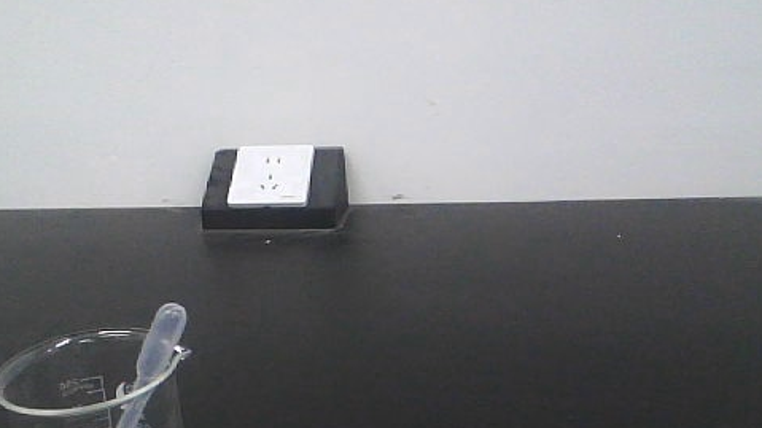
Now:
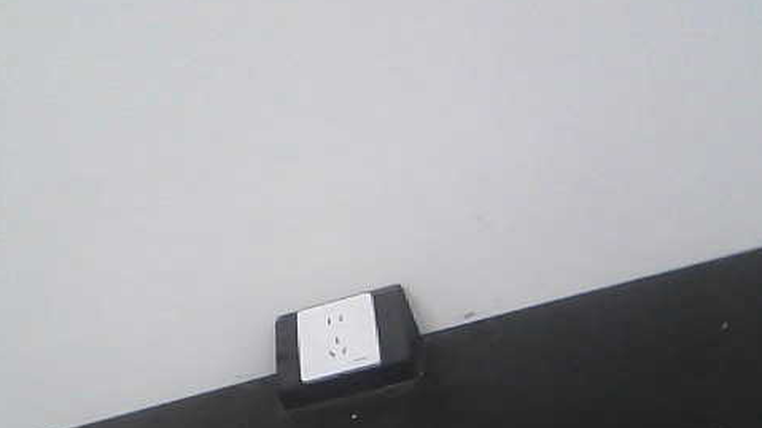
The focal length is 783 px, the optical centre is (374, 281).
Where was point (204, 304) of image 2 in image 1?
[153, 118]
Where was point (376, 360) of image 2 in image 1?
[302, 201]
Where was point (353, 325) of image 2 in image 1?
[289, 168]
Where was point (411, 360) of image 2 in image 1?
[334, 210]
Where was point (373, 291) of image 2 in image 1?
[316, 146]
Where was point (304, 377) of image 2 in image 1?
[230, 200]
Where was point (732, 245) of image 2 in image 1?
[642, 191]
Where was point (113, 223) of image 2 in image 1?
[89, 11]
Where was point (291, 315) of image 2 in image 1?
[233, 150]
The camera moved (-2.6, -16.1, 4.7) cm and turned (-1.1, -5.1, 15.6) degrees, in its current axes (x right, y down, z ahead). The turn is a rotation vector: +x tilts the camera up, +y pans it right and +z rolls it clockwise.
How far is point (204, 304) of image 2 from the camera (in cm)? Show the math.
In image 1: (153, 118)
Lens distortion: small
Corrected for the turn = (153, 118) rotated by (1.1, 5.1, -15.6) degrees = (189, 161)
Parallax in y = 161 - 304 = -143 px
Pixels from centre = 161 - 281 = -120 px
Depth = (focal length * move down - pixels from centre * move ahead) / parallax = (783 * (-16.1) - (-120) * 4.7) / (-143) = (-12606.3 - (-564)) / (-143) = -12042.3 / (-143) = 84.2 cm
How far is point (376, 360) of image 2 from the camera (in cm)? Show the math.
In image 1: (302, 201)
Lens distortion: small
Corrected for the turn = (302, 201) rotated by (1.1, 5.1, -15.6) degrees = (350, 199)
Parallax in y = 199 - 360 = -161 px
Pixels from centre = 199 - 281 = -82 px
Depth = (focal length * move down - pixels from centre * move ahead) / parallax = (783 * (-16.1) - (-82) * 4.7) / (-161) = (-12606.3 - (-385.4)) / (-161) = -12220.9 / (-161) = 75.9 cm
